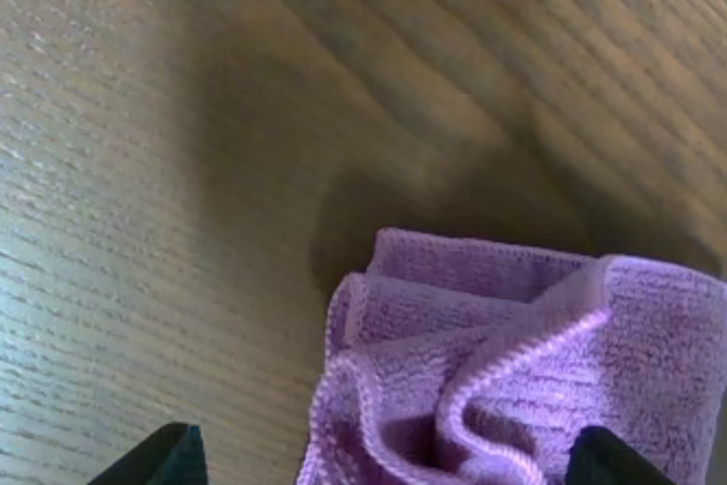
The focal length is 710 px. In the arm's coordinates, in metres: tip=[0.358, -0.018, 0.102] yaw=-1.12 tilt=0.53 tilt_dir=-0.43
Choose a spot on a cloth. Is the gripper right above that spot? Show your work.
Cloth: pixel (614, 337)
Spot straight below the gripper: (208, 283)
Error right in the image ≈ 0.104 m
Error up in the image ≈ -0.015 m
Image right, in the arm's axes = (cos(yaw), sin(yaw)) = (cos(-1.12), sin(-1.12)) = (0.436, -0.900)
Image up, in the arm's axes = (-sin(yaw), cos(yaw)) = (0.900, 0.436)
Move = error right × image right + error up × image up = 0.104 × (0.436, -0.900) + (-0.015) × (0.900, 0.436) = (0.032, -0.100) m
Target = tip + move = (0.358, -0.018) + (0.032, -0.100) = (0.390, -0.118) m
Distance to move = √(0.032² + (-0.100)²) = 0.105 m
Lined up (within 0.02 m)? 0.105 ≥ 0.02, so no
